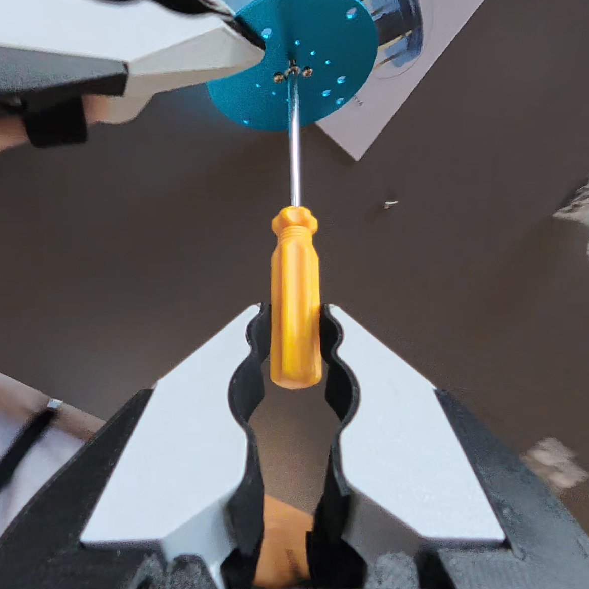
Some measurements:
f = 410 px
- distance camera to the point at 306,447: 35.4 cm
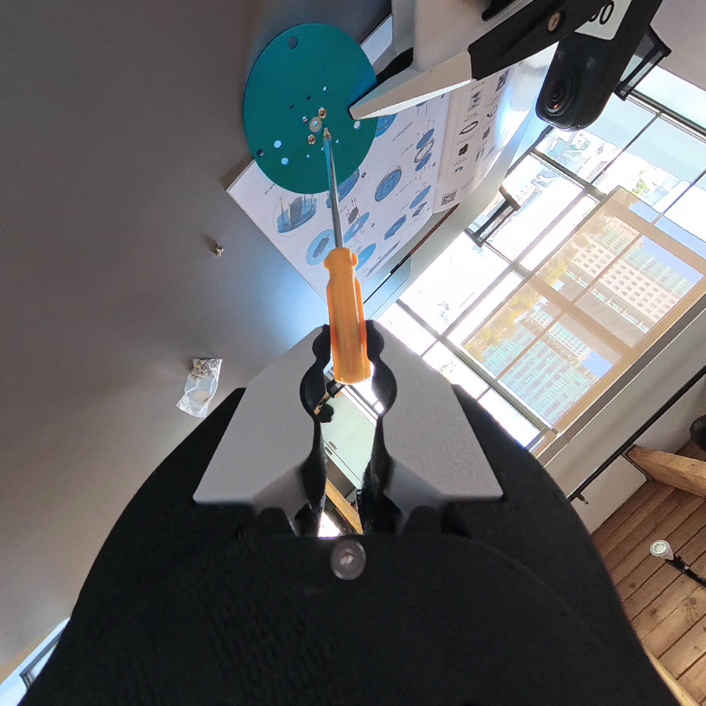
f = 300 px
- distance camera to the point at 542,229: 353.2 cm
